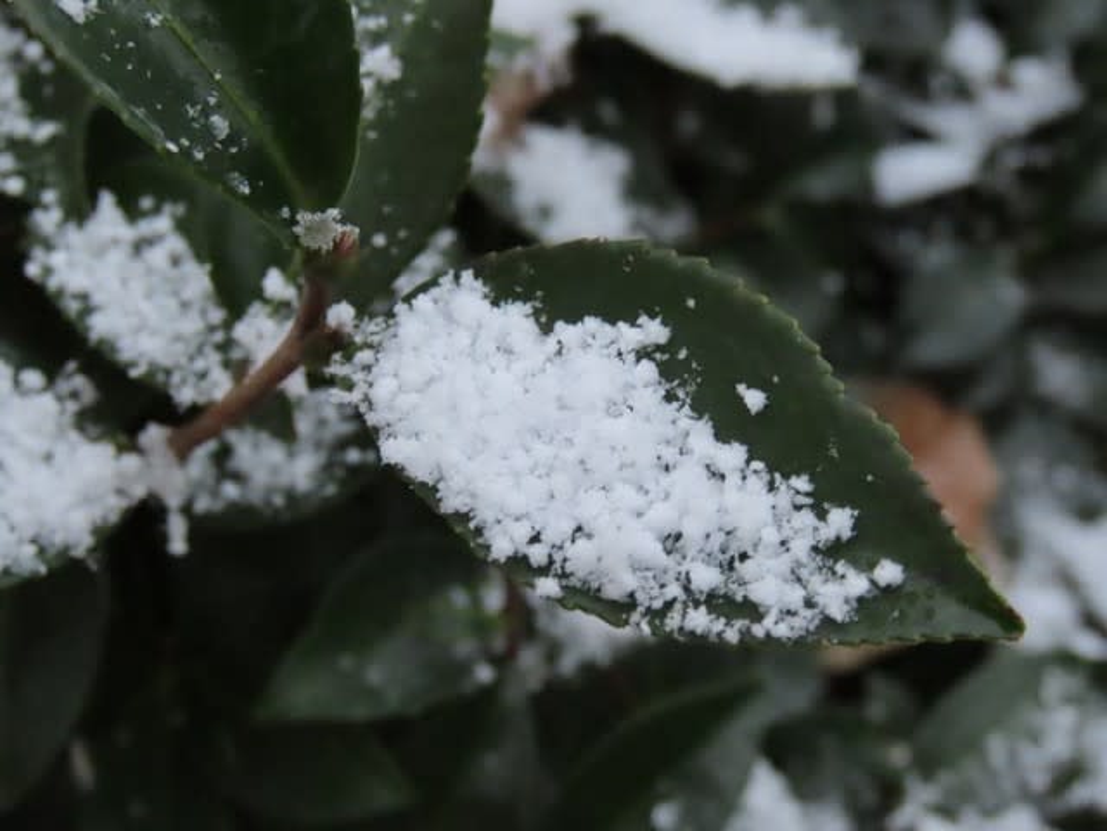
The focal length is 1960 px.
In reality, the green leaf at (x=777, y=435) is 2.3 cm wide.
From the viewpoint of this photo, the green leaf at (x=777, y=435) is 13.4 cm away.
